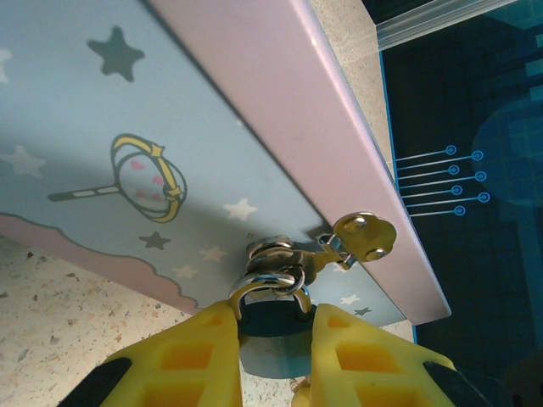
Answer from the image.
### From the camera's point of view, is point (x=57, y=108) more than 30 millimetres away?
yes

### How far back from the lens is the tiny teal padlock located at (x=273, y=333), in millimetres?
80

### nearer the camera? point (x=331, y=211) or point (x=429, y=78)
point (x=331, y=211)

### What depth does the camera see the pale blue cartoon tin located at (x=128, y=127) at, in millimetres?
65

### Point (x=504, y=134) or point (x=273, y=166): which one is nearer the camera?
point (x=273, y=166)

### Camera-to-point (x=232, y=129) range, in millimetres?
66

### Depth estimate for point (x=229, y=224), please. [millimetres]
87

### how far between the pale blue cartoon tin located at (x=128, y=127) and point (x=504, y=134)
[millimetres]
653

